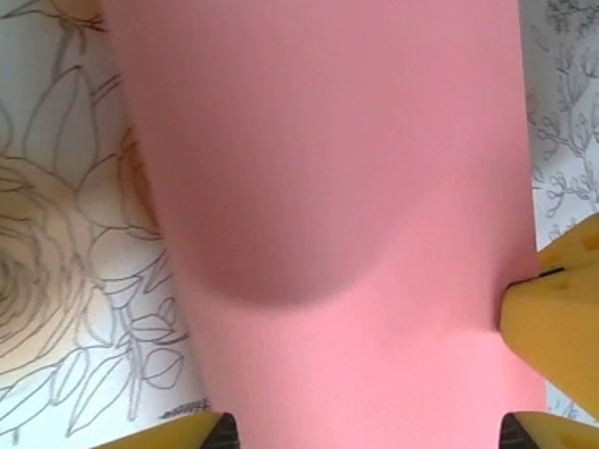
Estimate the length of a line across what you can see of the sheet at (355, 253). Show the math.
Actual size ≈ 8.4 cm
Endpoints: (172, 269), (535, 239)
Apparent size = sqrt((535 - 172)^2 + (269 - 239)^2) = 364 px
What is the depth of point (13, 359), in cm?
11.0
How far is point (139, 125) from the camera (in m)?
0.12
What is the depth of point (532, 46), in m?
0.21
